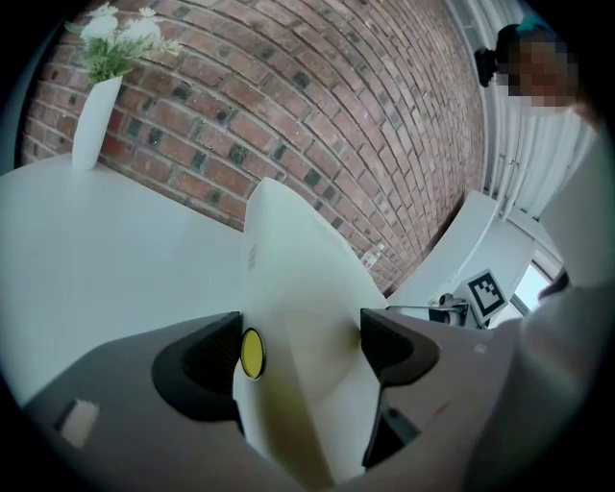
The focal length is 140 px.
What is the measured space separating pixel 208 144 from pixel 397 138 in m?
0.580

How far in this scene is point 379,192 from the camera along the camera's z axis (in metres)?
0.502

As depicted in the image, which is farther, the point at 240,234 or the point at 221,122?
the point at 240,234

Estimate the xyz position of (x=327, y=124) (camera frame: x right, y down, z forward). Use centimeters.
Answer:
(5.7, -31.1, 31.1)

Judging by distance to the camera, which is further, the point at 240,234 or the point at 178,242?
the point at 240,234

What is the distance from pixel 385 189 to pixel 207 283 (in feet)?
2.078

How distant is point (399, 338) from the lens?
6.2 cm

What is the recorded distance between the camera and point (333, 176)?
403 mm

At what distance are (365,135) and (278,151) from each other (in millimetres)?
272

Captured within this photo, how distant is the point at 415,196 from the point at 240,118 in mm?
778

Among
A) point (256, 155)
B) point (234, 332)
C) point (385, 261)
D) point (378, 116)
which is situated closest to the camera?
point (234, 332)

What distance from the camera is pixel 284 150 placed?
0.318m

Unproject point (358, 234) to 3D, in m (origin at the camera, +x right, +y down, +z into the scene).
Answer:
(0.225, -0.038, 0.588)

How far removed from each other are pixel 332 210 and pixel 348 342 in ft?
1.391

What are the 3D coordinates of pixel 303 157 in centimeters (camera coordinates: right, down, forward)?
(-0.6, -22.5, 34.3)

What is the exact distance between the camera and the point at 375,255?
62.9cm

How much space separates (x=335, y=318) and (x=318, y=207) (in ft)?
1.265

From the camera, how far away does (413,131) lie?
39.5 cm

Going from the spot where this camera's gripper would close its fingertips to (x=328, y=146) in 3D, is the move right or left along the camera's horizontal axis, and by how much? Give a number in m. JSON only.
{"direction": "right", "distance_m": 0.054}

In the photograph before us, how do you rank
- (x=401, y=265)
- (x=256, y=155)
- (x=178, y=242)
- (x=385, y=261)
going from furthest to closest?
(x=401, y=265) → (x=385, y=261) → (x=256, y=155) → (x=178, y=242)

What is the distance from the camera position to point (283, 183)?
1.193 ft

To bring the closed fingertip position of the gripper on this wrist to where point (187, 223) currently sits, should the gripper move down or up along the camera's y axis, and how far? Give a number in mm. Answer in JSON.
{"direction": "up", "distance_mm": 99}

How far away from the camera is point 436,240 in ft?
3.496

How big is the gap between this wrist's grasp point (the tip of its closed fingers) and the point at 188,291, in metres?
0.222

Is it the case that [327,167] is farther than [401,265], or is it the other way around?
[401,265]

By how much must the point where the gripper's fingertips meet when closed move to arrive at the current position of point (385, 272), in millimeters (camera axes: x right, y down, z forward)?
(549, 144, 810)

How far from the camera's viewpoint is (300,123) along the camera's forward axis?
292 millimetres
